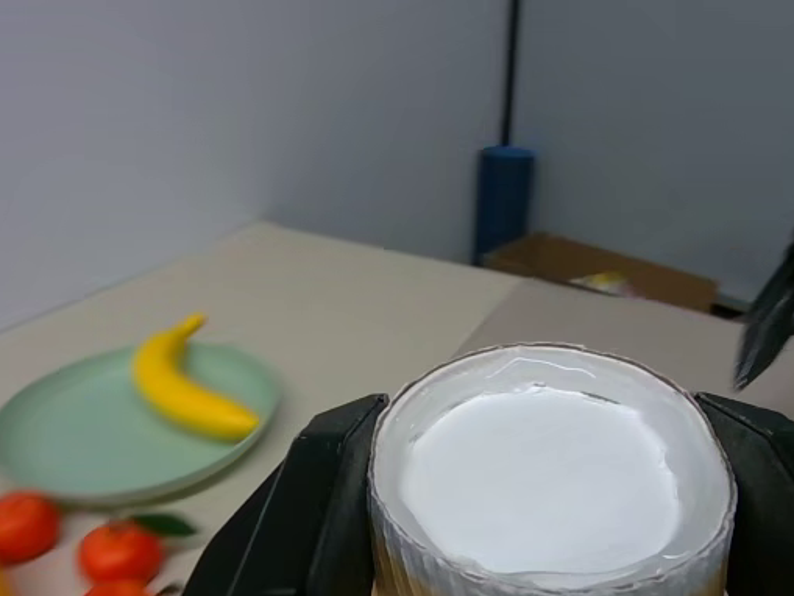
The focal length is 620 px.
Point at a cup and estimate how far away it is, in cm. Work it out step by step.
Position in the image: (546, 531)
Endpoints: (375, 545), (729, 545)
Apparent span = 729 - 375 = 354 px
Physical span ~ 4.5 cm
Depth = focal length * physical span / apparent span = 620 * 4.5 / 354 = 7.9 cm
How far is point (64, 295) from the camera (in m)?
0.63
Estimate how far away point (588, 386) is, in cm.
9.9
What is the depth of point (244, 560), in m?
0.06
